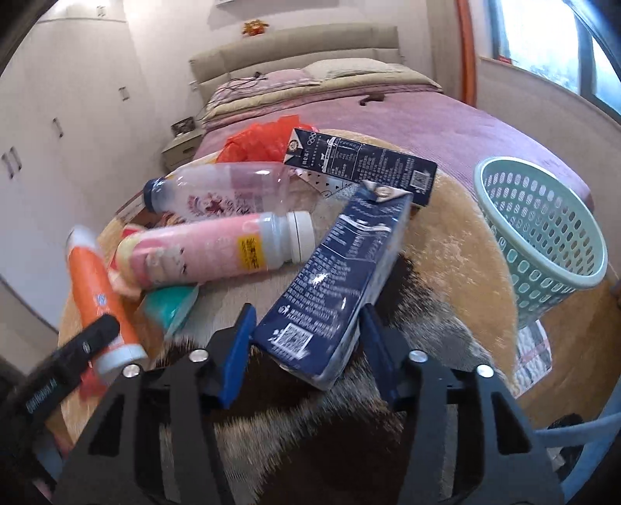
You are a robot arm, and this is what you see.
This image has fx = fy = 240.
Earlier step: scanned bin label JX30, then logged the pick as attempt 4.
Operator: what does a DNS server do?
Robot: It translates domain names into IP addresses.
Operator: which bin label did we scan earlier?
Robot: The scanned bin label was JX30.
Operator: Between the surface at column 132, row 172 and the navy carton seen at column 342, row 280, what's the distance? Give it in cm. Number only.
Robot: 182.0
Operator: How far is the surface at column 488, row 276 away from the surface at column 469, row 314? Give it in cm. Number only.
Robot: 4.1
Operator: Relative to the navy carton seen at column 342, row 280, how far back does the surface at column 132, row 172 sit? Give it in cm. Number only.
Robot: 115.9
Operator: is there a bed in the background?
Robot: Yes, there is
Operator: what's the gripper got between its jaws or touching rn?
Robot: A dark blue box
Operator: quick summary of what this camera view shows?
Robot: A gripper with blue-tipped fingers is at a dark blue box on a cluttered round table with bottles, in a bedroom with a bed and a laundry-style basket.
